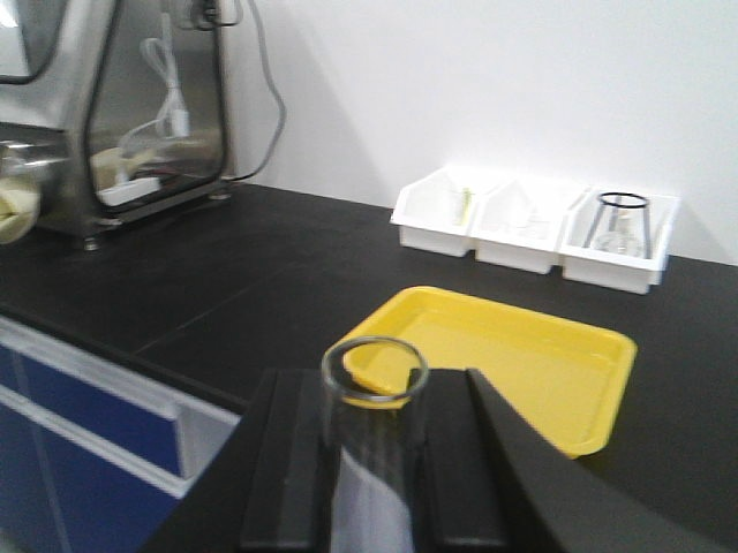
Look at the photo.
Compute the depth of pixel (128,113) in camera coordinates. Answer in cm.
About 114.4 cm from the camera.

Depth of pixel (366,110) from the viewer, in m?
1.320 m from the camera.

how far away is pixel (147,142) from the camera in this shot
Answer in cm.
Maybe 120.5 cm.

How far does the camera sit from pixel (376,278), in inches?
Somewhere near 39.4 in.

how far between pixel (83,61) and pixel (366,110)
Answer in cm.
Just about 58.2 cm.

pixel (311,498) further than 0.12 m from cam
no

